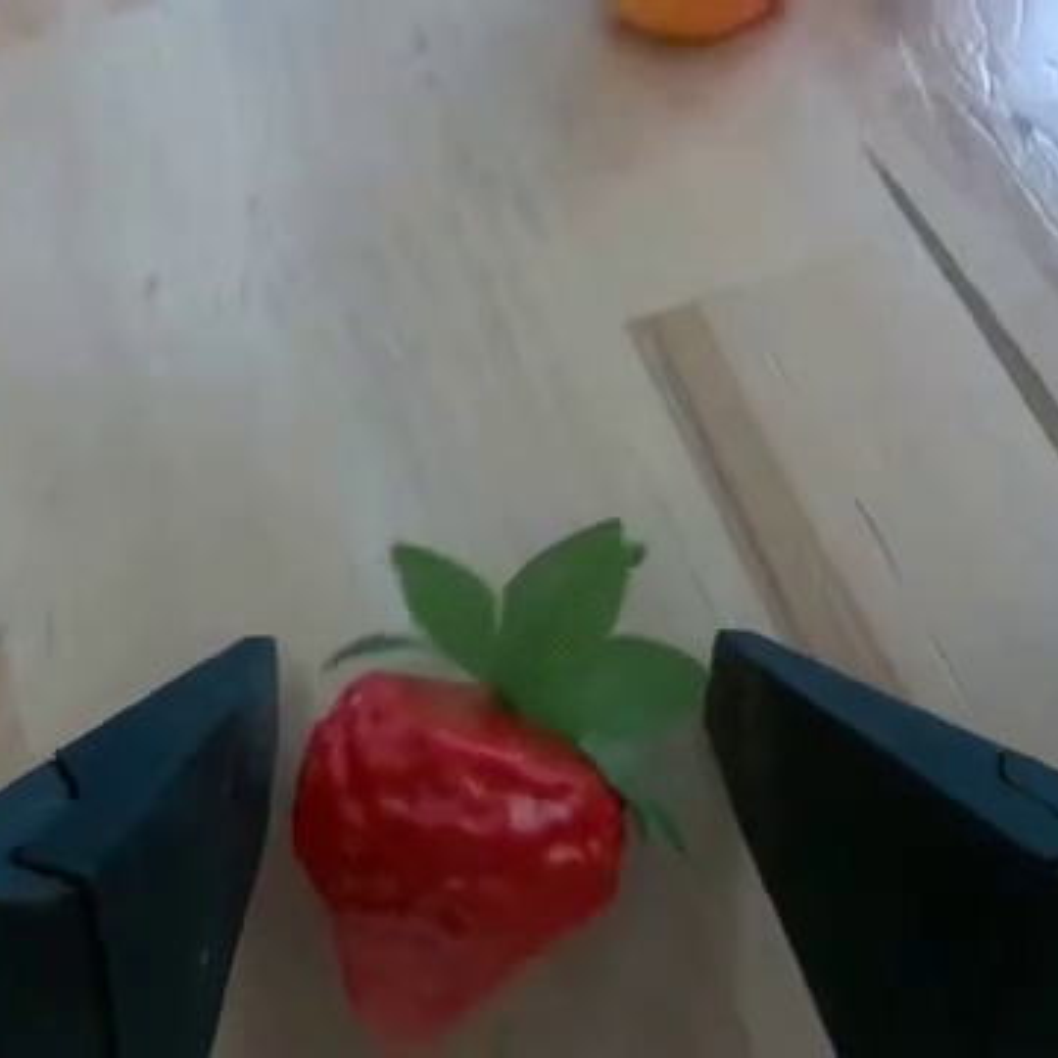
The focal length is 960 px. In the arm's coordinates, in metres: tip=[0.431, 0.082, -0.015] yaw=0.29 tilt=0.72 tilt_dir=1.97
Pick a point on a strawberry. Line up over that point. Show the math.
Strawberry: pixel (462, 824)
Where the gripper would land: (520, 685)
Offset right in the picture ≈ -0.006 m
Offset up in the picture ≈ -0.017 m
Picture right, in the arm's axes = (cos(yaw), sin(yaw)) = (cos(0.29), sin(0.29)) = (0.958, 0.286)
Picture up, in the arm's axes = (-sin(yaw), cos(yaw)) = (-0.286, 0.958)
Move = offset right × picture right + offset up × picture up = -0.006 × (0.958, 0.286) + (-0.017) × (-0.286, 0.958) = (-0.001, -0.018) m
Target = tip + move = (0.431, 0.082) + (-0.001, -0.018) = (0.430, 0.064) m
Length of the move = √((-0.001)² + (-0.018)²) = 0.018 m
Lined up before the move (within 0.02 m)? 0.018 < 0.02, so yes
